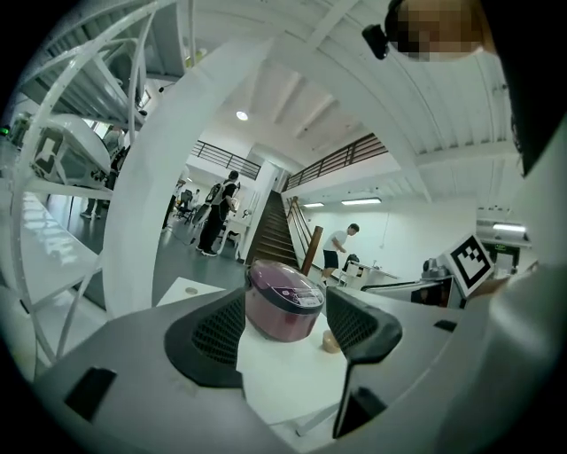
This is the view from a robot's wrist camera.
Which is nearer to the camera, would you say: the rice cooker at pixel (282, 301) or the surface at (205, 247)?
the rice cooker at pixel (282, 301)
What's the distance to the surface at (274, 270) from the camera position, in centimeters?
48.3 cm
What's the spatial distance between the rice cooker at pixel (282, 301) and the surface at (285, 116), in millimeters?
7712 mm
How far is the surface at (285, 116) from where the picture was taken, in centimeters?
560.9 cm
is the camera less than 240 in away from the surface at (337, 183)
yep
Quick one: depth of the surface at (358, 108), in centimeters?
105.9 cm
